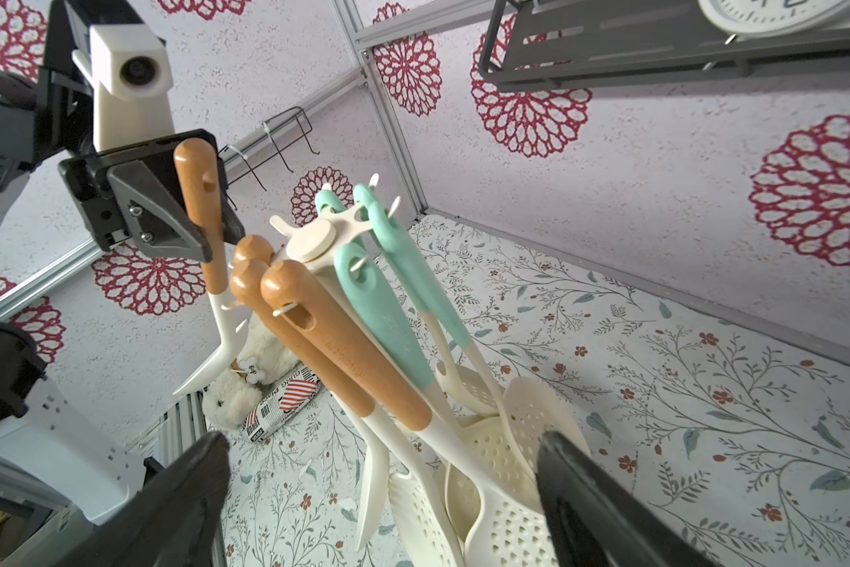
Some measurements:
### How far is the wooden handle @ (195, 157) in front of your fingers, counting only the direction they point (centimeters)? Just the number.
12.3

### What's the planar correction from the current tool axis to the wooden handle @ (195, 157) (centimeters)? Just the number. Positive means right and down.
-10.4, -5.4

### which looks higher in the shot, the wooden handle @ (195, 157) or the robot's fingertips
the wooden handle @ (195, 157)

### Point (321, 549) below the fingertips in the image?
yes

